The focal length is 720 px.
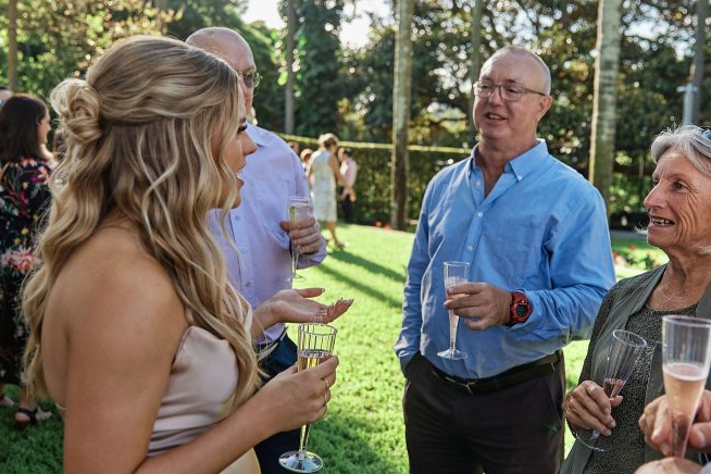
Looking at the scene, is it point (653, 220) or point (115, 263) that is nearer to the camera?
point (115, 263)

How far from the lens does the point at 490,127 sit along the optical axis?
348cm

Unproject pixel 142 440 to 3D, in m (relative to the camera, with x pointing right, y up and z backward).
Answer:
(-0.48, -0.46, -1.68)

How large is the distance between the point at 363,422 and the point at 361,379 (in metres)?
1.02

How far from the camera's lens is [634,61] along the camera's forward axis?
86.4 ft

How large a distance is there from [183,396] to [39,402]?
4623mm

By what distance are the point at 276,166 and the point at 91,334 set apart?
2.30 metres

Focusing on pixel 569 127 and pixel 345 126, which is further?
pixel 345 126

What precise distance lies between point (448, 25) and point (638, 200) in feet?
32.5

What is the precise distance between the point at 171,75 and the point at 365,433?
13.9 ft

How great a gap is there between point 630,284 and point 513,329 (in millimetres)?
549

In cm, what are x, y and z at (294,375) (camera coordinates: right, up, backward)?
(-17, -38, -200)

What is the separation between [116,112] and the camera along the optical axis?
1.85m

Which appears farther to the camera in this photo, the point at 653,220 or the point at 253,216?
the point at 253,216

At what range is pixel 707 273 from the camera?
245 centimetres

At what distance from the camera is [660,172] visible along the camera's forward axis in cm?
257

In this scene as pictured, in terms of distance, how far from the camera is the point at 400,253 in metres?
14.2

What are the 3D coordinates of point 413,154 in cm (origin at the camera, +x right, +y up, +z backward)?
(199, 280, -2429)

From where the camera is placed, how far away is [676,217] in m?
2.46

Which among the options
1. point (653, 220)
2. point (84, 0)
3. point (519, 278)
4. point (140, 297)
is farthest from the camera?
point (84, 0)

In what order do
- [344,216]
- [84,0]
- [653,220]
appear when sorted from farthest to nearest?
[344,216]
[84,0]
[653,220]

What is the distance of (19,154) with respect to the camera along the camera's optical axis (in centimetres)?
534

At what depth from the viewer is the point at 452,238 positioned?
3.49 metres
